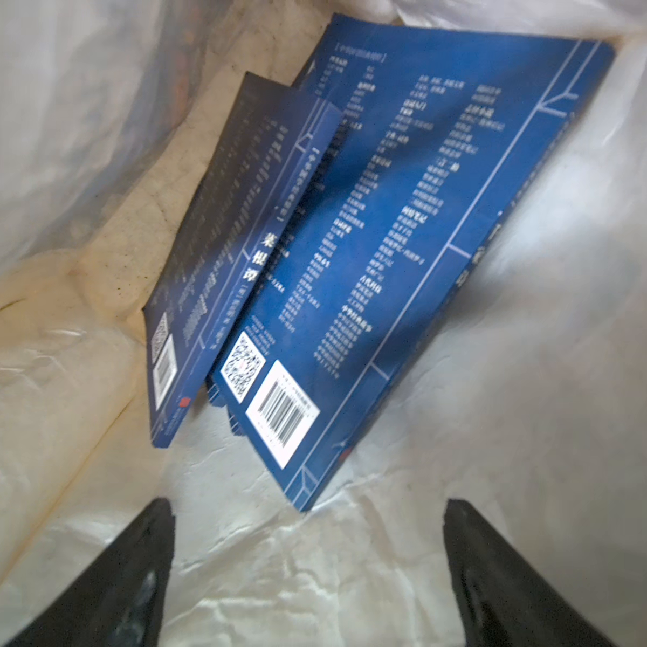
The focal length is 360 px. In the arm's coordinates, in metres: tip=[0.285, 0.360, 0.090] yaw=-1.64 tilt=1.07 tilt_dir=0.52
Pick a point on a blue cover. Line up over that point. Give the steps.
Blue cover: at (460, 104)
Where the gripper would land: (430, 505)
Error right in the image ~ 0.038 m
Error up in the image ~ 0.144 m
Image right, in the arm's axes = (cos(yaw), sin(yaw)) = (cos(-1.64), sin(-1.64)) = (-0.069, -0.998)
Image up, in the arm's axes = (-sin(yaw), cos(yaw)) = (0.998, -0.069)
Move = error right * image right + error up * image up = 0.038 * (-0.069, -0.998) + 0.144 * (0.998, -0.069) = (0.141, -0.048) m
Goal = tip + move = (0.285, 0.360) + (0.141, -0.048) = (0.426, 0.312) m
Length of the move = sqrt(0.141**2 + (-0.048)**2) = 0.149 m
Lined up before the move (within 0.02 m)? 0.149 >= 0.02, so no
